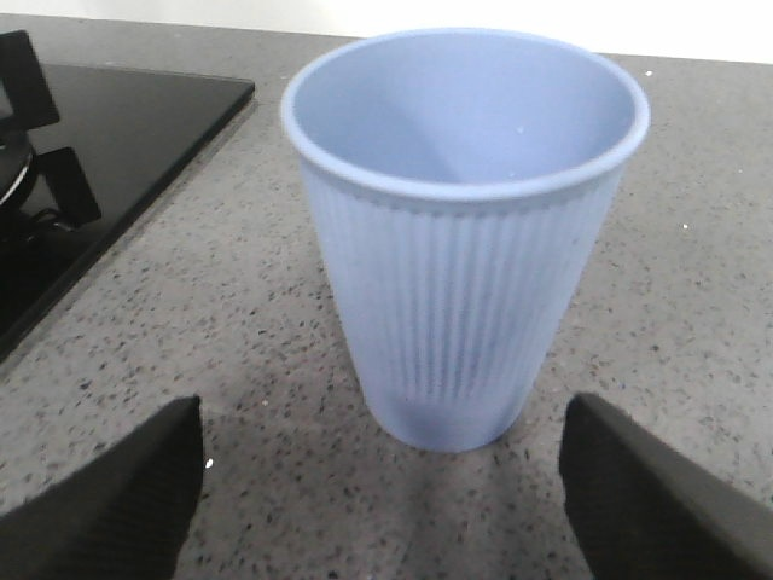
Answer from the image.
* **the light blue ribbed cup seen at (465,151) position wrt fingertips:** right by 0.9 inches, up by 1.7 inches, forward by 3.5 inches
